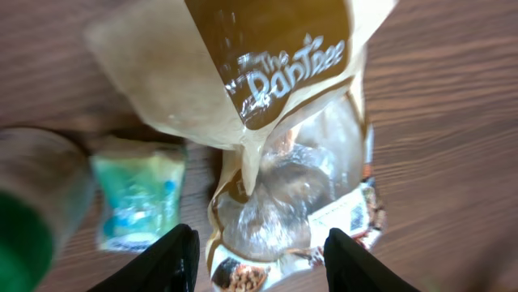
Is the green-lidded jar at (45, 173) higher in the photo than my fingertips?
yes
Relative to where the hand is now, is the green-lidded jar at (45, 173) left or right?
left
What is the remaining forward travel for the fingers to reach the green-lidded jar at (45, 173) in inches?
1.5 inches
